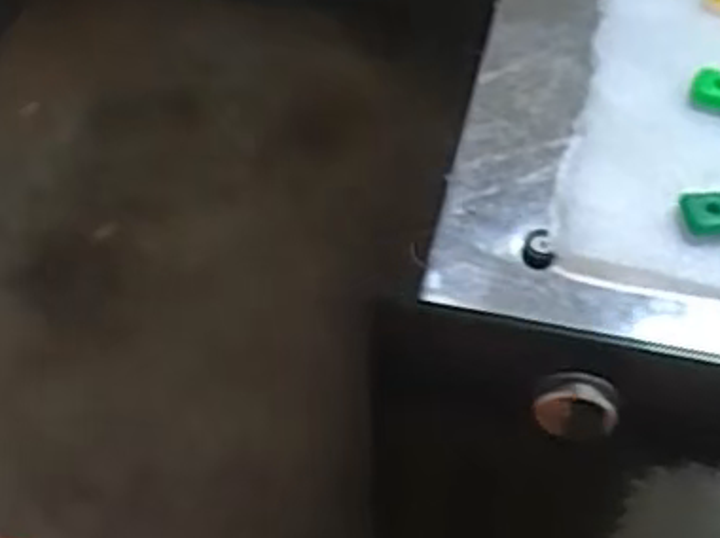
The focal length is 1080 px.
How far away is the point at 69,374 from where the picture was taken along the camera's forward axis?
2.065m

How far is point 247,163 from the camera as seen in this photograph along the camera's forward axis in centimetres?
217.0

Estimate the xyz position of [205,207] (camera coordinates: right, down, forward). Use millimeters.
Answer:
(-303, -121, 2158)

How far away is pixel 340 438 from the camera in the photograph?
209.8cm

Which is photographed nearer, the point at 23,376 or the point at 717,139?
the point at 717,139

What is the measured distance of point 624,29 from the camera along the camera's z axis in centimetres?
48.9

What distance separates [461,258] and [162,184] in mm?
1821

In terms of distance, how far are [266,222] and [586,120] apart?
172.0cm

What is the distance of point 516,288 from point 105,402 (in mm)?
1793

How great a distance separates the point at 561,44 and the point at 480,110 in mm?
61

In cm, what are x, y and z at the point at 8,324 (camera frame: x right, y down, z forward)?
(-65.7, 10.6, 206.5)

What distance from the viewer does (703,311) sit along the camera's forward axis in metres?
0.390

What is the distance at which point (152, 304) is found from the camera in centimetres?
212.1

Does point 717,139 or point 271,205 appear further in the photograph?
point 271,205

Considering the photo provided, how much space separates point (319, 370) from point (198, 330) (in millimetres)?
247

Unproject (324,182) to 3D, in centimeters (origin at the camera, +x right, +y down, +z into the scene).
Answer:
(-6.9, -17.1, 216.3)

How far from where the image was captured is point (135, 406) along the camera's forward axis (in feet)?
6.859

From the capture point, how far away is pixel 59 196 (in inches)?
84.25

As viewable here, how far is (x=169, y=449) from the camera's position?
2.073 meters

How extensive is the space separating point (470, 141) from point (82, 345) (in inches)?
69.39

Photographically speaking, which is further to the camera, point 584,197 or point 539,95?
point 539,95

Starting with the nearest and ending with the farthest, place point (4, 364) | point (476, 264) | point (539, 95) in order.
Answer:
point (476, 264) → point (539, 95) → point (4, 364)

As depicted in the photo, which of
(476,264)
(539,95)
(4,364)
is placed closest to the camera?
(476,264)
